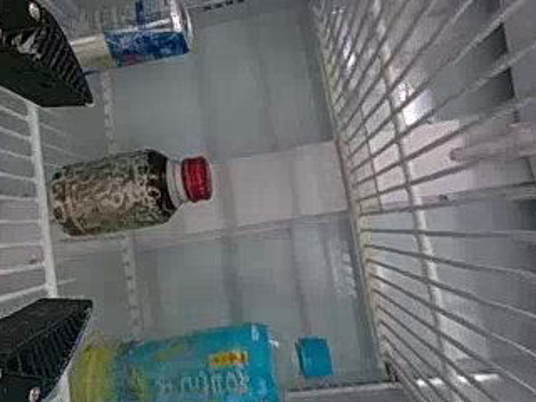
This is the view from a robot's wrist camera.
Looking at this photo, what's the depth of the bottle? No need to be exact. -> 287 mm
Judging by the image, how wide do you think the bottle is? No need to be exact. -> 63 mm
Please tell me how long the bottle is. No need to be exact. -> 131 mm
